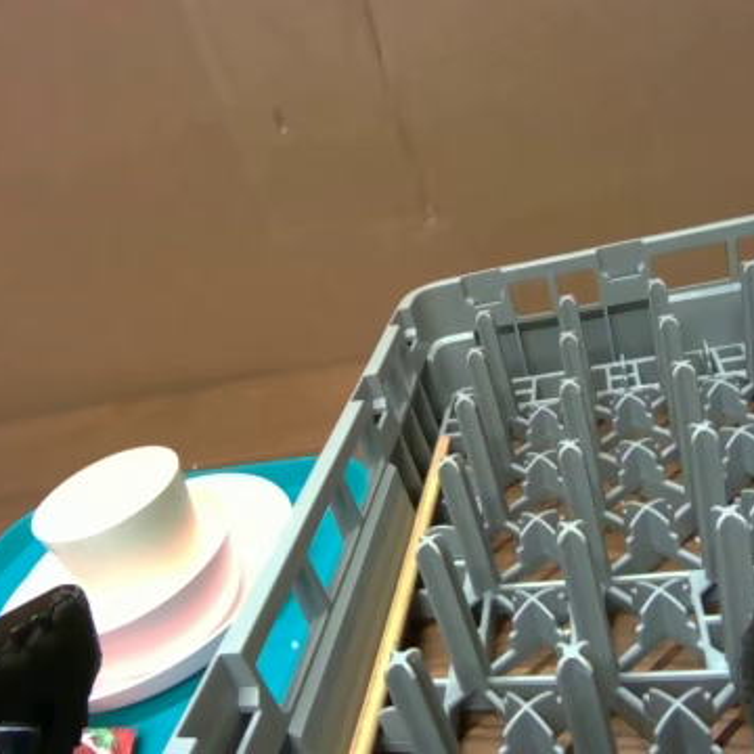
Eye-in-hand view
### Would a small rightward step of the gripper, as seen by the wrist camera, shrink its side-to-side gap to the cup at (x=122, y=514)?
no

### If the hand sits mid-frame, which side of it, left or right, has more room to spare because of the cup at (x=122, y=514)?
right

